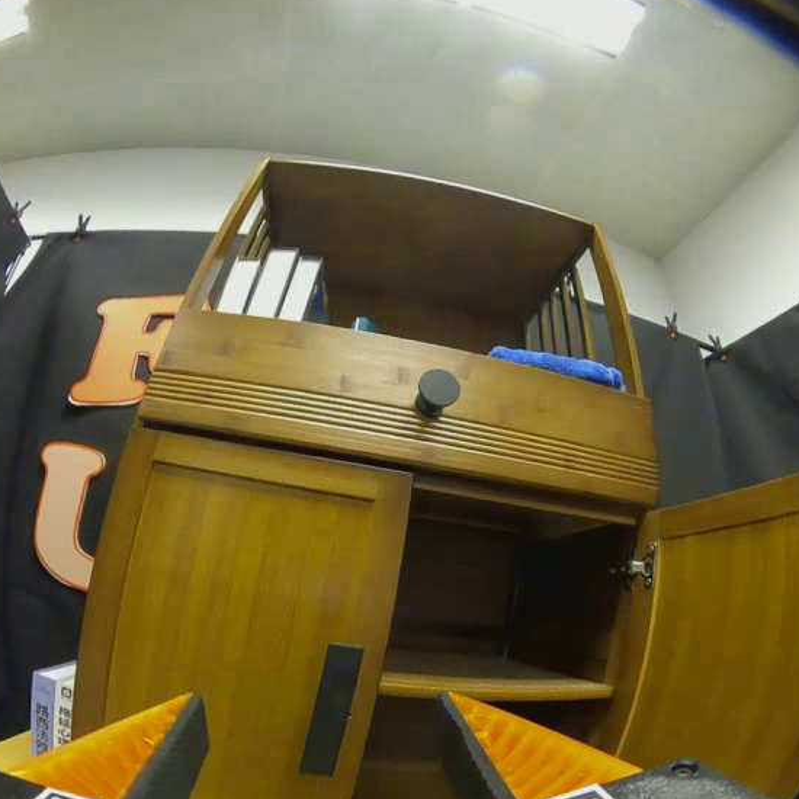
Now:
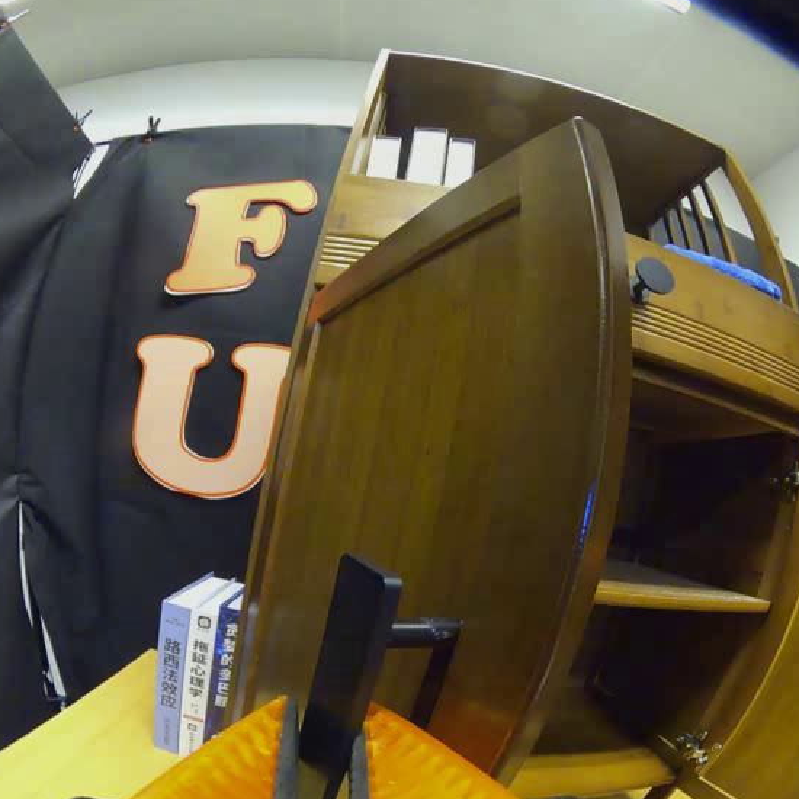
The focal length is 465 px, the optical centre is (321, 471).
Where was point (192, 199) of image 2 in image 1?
[102, 308]
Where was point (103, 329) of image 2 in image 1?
[17, 430]
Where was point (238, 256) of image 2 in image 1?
[135, 370]
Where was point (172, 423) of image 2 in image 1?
[67, 525]
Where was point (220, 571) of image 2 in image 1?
hidden
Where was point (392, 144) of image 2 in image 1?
[251, 266]
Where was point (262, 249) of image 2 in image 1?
[154, 363]
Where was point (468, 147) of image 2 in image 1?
[313, 267]
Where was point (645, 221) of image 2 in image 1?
[522, 314]
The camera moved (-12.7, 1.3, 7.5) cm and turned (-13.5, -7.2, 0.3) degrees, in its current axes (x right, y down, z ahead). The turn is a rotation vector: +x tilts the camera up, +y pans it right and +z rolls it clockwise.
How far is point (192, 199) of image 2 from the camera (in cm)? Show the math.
Same point in image 1: (102, 308)
Lens distortion: too large to triangulate
Depth by eye ~ 79.9 cm
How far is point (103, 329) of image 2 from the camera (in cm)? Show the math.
Same point in image 1: (17, 430)
Lens distortion: too large to triangulate
Depth by eye ~ 82.3 cm
